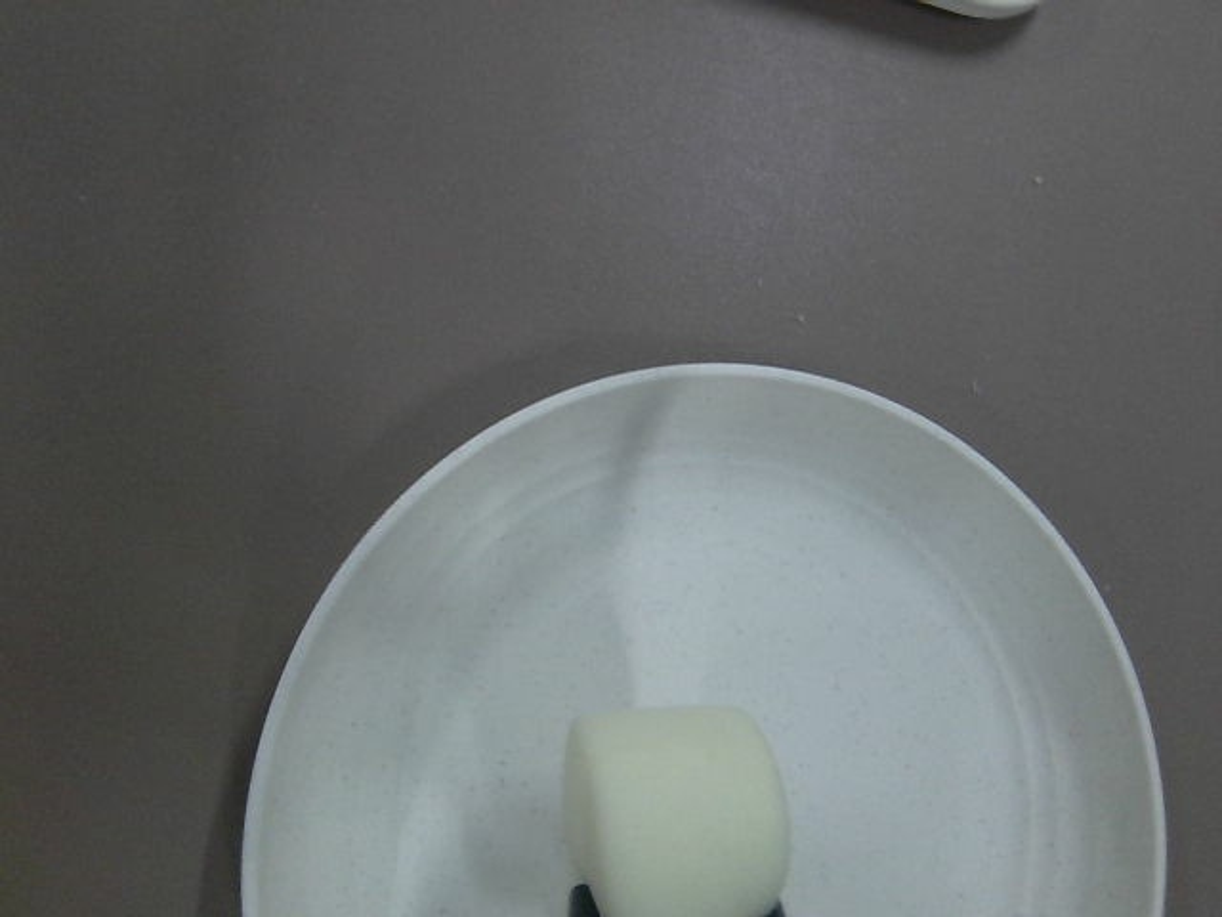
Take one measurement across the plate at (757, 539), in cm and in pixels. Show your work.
Physical size ≈ 18.5 cm
Edges: (298, 640), (1119, 640)
Apparent size = 1119 − 298 = 821 px
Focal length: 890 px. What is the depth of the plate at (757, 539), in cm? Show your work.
Distance from the camera = focal length × physical size / apparent size = 890 × 18.5 / 821 = 20.1 cm
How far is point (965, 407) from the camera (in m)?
0.24
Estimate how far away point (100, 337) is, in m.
0.20
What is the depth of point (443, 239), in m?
0.22
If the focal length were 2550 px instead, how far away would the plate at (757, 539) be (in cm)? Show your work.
Distance from the camera = focal length × physical size / apparent size = 2550 × 18.5 / 821 = 57.5 cm
